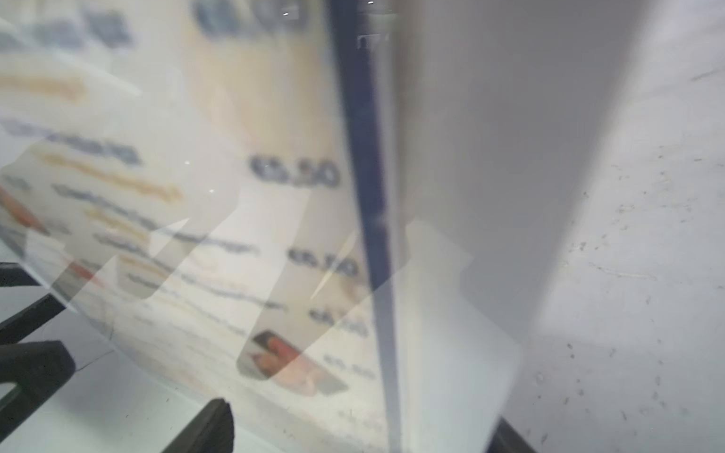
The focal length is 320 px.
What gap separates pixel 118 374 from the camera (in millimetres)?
181

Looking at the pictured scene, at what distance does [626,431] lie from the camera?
0.125 metres

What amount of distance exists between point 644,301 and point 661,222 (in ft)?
0.140

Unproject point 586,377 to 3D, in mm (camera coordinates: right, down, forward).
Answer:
(92, 58, 137)

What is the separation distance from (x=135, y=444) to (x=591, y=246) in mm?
253

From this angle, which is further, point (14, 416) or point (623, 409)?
point (623, 409)

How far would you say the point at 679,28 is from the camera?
0.230m

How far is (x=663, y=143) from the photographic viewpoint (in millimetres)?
187

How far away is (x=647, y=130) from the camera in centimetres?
19.4

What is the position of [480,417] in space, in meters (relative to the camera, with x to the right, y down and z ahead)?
(0.030, 0.046, 0.083)

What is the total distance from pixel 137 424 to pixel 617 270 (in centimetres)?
25.5

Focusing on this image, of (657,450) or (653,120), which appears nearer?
(657,450)

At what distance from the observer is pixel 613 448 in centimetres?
12.4

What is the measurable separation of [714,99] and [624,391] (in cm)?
17.2

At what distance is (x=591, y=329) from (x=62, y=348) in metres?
0.211

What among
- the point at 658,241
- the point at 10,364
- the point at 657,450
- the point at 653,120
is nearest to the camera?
the point at 10,364

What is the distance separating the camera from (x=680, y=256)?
154 millimetres

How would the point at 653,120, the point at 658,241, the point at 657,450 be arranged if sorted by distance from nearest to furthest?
the point at 657,450 < the point at 658,241 < the point at 653,120

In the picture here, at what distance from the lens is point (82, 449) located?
0.532 feet

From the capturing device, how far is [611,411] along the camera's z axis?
0.129 m

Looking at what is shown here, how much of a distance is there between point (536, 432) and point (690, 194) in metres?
0.136

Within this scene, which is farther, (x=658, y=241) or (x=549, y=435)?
(x=658, y=241)

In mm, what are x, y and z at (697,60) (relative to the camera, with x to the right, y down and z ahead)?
(207, -96, 213)
